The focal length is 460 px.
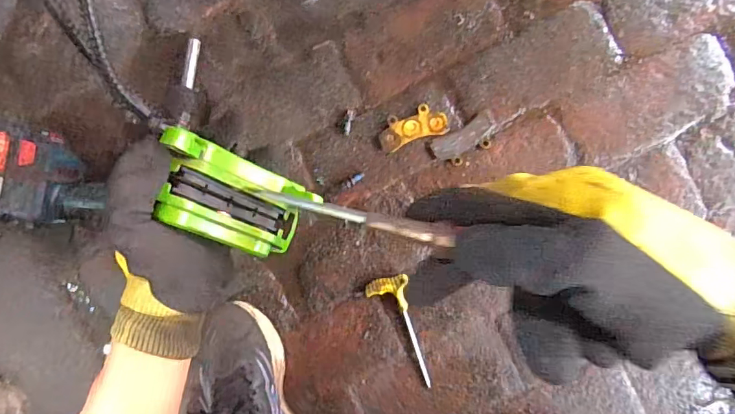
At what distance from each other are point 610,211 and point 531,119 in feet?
1.32

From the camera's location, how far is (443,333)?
22.89 inches

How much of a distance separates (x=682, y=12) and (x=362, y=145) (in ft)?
1.35

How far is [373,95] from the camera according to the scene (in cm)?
57.2

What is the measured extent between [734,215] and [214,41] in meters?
0.68

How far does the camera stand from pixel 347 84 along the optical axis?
57.6 cm

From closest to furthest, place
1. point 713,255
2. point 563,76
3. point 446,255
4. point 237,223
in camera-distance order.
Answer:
point 713,255, point 446,255, point 237,223, point 563,76

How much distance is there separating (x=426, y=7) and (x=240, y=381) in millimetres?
500

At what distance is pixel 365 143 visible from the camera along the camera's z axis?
22.65 inches

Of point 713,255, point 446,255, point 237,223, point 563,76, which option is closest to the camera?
point 713,255

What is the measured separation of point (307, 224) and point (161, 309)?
27.8cm

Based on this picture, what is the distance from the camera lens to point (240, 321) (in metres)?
0.57

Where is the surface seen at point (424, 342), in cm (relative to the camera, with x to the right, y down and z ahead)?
(7.2, 17.2, 58.1)

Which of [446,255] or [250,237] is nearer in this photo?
[446,255]

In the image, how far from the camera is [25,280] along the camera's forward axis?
0.64 m

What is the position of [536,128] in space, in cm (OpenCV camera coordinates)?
(20.7, -9.6, 56.2)

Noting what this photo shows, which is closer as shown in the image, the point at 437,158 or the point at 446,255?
the point at 446,255

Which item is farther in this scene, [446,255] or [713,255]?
[446,255]

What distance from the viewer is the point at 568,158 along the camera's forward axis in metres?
0.56

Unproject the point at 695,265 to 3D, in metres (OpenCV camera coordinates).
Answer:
(0.125, 0.022, 0.176)

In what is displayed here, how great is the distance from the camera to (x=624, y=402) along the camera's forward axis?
0.57m

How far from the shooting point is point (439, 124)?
56.6 cm

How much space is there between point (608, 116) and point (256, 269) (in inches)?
18.84
